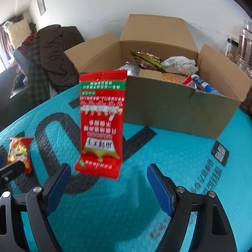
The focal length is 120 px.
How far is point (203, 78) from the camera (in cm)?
20.4
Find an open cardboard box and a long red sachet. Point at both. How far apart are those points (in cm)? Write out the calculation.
Open cardboard box: at (180, 108), depth ≈ 12.9 cm
Long red sachet: at (102, 123), depth ≈ 13.8 cm
Difference in the image plane ≈ 9.8 cm
Depth difference = 13.8 − 12.9 = 0.9 cm
Straight-line distance = √(difference in the image plane² + depth difference²) = √(9.8² + 0.9²) = 9.8 cm
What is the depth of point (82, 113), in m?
0.141
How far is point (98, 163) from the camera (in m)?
0.151
